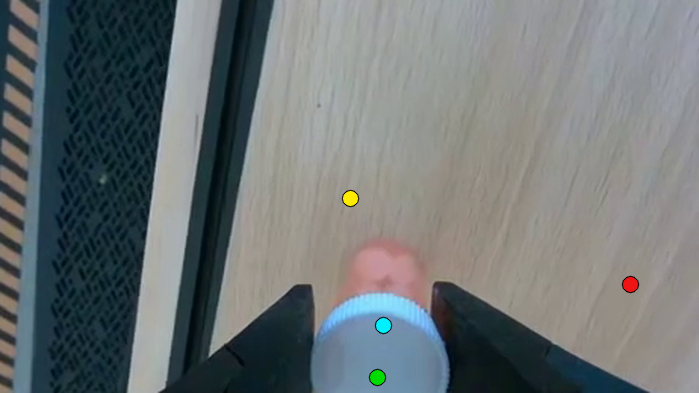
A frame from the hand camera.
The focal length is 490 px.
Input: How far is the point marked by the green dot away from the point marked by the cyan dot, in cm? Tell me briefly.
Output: roughly 1.0 cm
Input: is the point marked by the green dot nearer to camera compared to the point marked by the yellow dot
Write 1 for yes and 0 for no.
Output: 1
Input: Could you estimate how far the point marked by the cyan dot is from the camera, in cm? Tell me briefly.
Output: Roughly 8.8 cm.
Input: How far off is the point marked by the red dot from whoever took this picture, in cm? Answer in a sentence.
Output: The point marked by the red dot sits about 14.1 cm away.
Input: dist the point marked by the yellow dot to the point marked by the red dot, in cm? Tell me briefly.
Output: Close to 8.3 cm.
